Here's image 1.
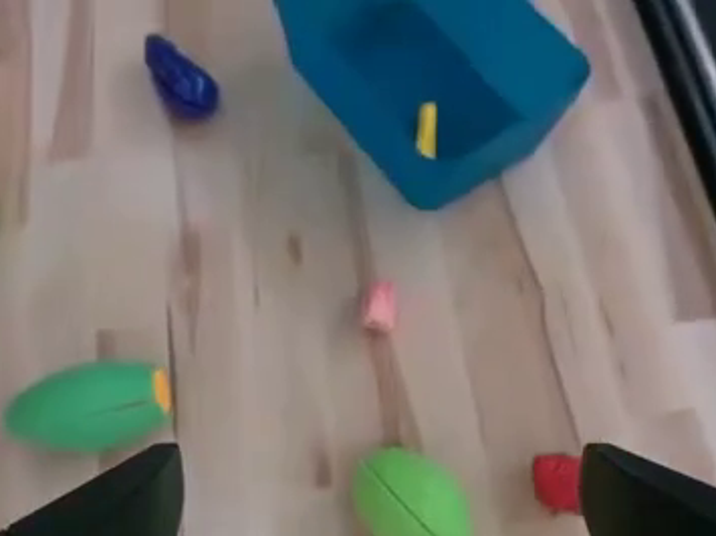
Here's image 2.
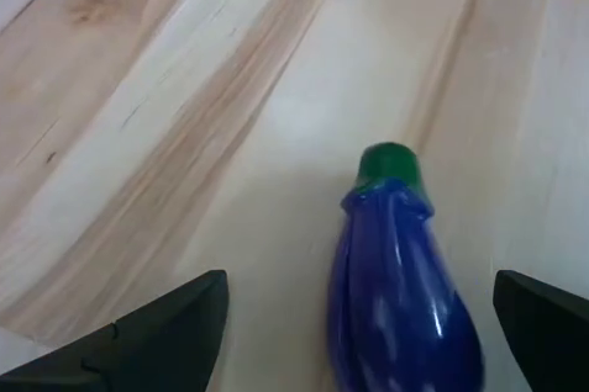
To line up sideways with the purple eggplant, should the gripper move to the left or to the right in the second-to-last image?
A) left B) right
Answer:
A)
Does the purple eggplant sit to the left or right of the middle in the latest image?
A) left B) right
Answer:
B)
